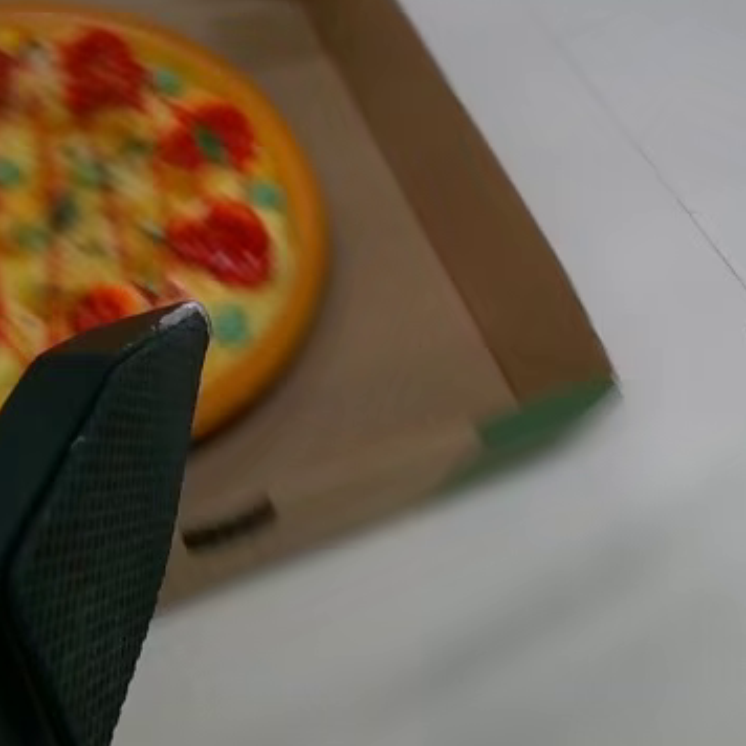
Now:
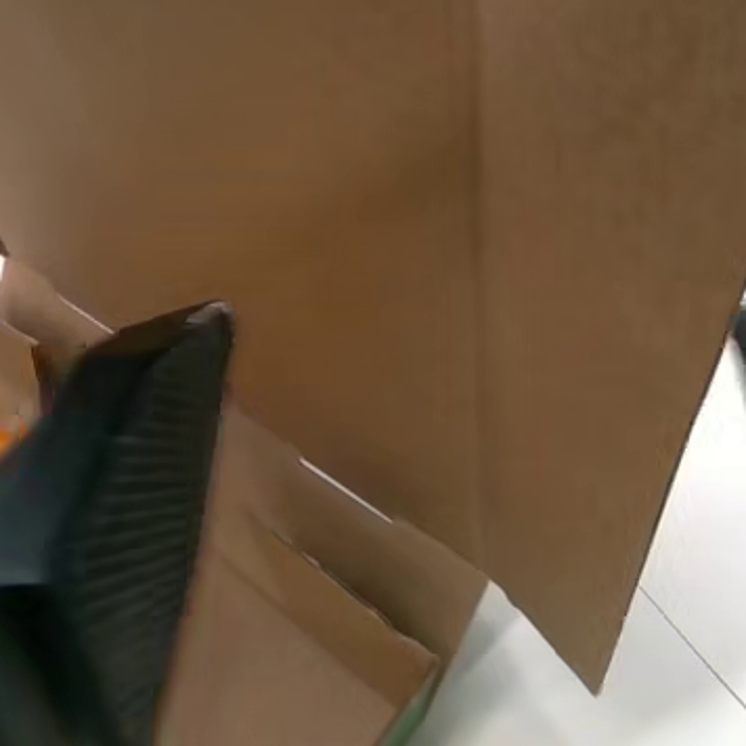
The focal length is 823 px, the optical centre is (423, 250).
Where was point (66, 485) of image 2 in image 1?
on the gripper
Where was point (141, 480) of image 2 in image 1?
on the gripper
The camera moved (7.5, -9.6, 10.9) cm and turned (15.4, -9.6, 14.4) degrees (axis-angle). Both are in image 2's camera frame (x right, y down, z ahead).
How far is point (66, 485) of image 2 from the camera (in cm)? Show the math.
In image 1: it moves with the camera, so can't triangulate
Estimated depth ≈ 6.2 cm
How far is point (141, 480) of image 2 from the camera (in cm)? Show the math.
In image 1: it moves with the camera, so can't triangulate
Estimated depth ≈ 6.9 cm
